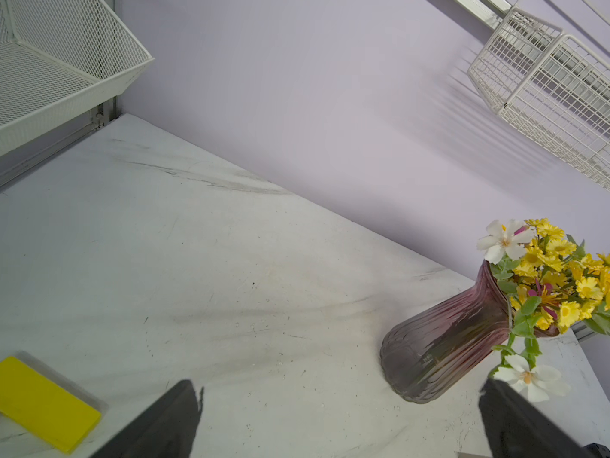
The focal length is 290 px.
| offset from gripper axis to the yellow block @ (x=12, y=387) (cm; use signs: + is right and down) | (-27.7, 12.8) |
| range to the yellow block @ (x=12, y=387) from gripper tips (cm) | 32.0 |
